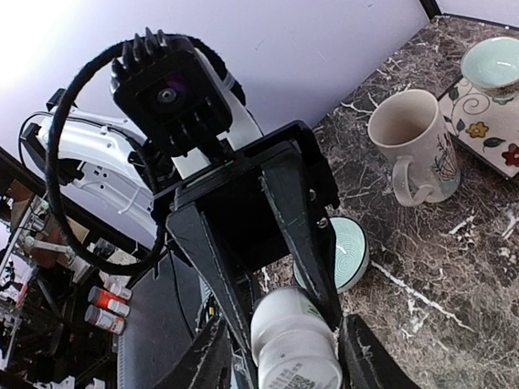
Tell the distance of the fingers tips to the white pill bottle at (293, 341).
0.8 cm
